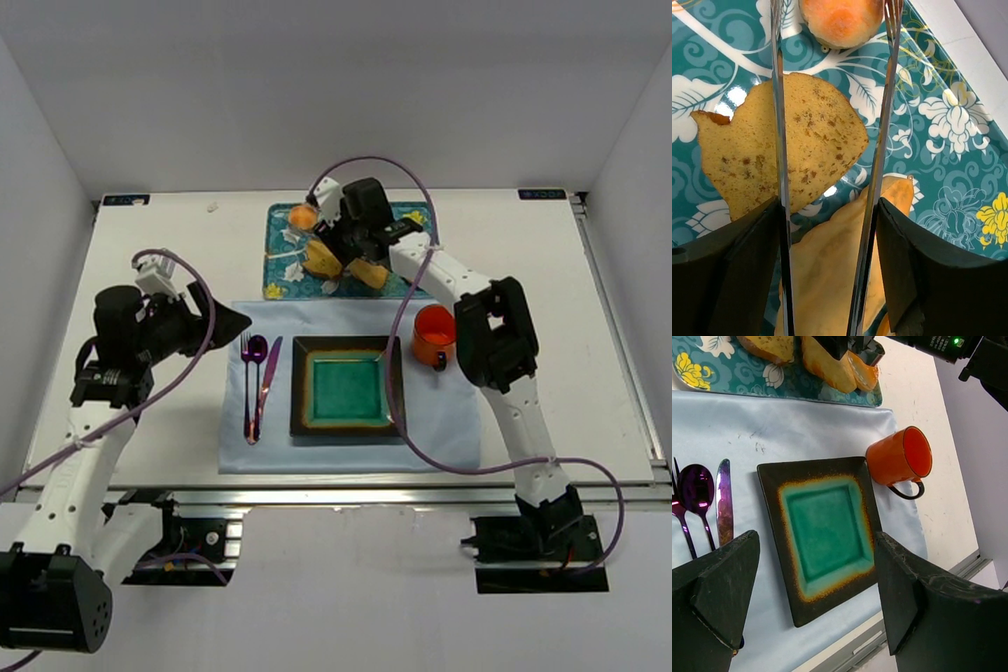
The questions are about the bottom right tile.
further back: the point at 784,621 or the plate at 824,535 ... plate at 824,535
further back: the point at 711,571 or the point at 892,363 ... point at 892,363
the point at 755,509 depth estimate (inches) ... 13.6
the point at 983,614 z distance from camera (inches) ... 1.9
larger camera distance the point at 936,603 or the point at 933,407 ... point at 933,407
